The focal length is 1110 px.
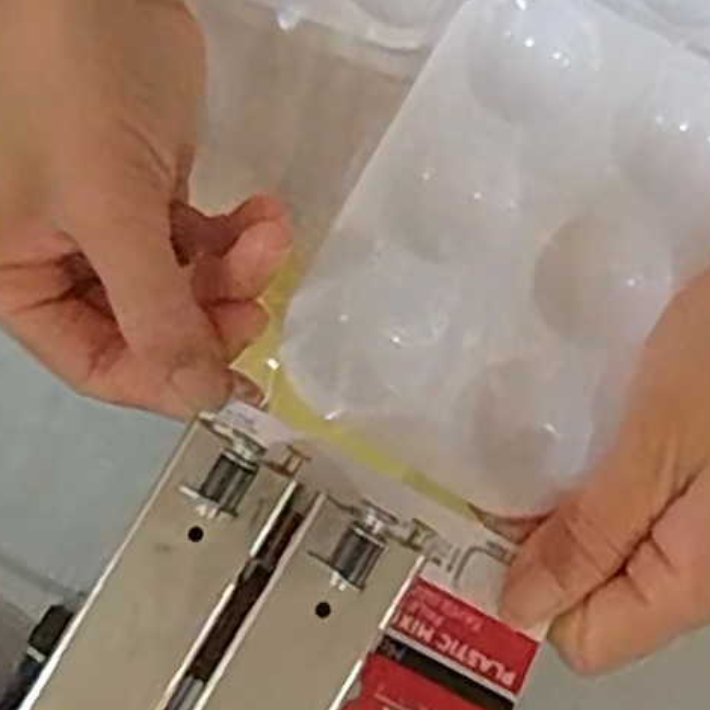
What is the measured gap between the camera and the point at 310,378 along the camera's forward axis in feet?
0.894

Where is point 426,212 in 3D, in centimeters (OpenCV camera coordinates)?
(1.8, -3.6, 27.4)

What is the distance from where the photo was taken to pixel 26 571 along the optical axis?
13.33 inches

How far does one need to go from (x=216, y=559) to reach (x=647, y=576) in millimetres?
97

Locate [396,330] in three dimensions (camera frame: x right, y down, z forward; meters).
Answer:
(0.010, -0.006, 0.272)

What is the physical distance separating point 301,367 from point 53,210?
7.0 cm

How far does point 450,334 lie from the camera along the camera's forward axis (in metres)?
0.271

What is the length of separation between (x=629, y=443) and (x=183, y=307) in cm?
10.6

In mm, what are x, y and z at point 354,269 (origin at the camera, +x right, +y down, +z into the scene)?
(0, -21, 275)

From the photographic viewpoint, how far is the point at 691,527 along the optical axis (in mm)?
237

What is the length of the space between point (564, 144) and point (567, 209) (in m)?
0.016

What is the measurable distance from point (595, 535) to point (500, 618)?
0.110 feet

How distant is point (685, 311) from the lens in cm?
25.1

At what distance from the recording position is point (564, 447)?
266 millimetres

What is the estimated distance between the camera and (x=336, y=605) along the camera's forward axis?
22.2 centimetres

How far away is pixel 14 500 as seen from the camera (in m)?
0.343

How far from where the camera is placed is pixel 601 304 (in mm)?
270
